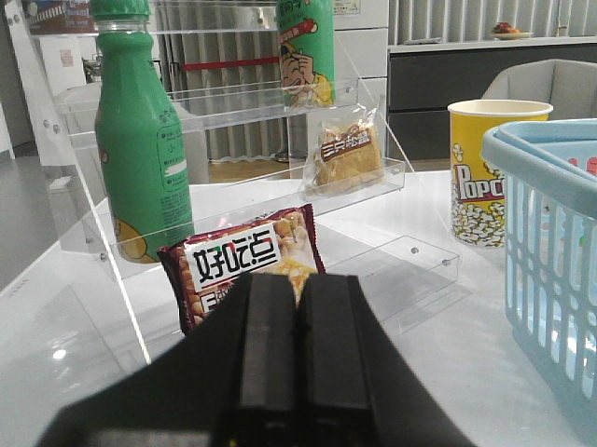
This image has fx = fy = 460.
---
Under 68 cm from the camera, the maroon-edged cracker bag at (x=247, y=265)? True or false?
true
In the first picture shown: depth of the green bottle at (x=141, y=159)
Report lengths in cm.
roughly 35.2 cm
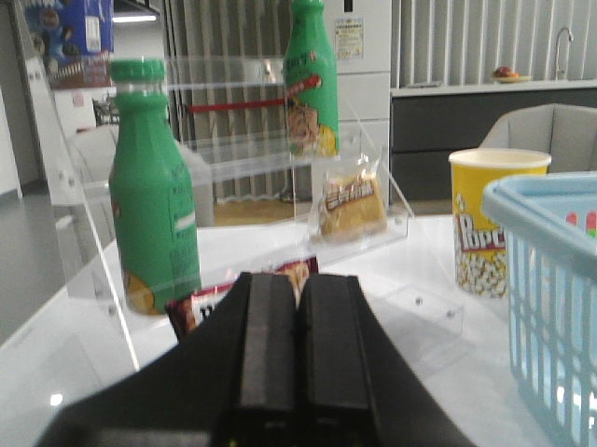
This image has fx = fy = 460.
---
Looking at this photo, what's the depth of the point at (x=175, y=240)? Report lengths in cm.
roughly 37.7 cm
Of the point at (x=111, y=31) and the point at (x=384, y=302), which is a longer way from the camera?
the point at (x=384, y=302)
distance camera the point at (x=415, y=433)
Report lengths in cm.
roughly 6.5 cm
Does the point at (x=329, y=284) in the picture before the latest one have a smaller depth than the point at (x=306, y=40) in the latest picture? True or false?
true
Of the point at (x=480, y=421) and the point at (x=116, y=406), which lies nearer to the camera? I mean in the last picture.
the point at (x=116, y=406)
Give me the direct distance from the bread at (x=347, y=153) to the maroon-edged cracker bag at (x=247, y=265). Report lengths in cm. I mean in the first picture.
roughly 18.5 cm
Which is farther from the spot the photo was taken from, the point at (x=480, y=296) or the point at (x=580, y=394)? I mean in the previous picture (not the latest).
the point at (x=480, y=296)
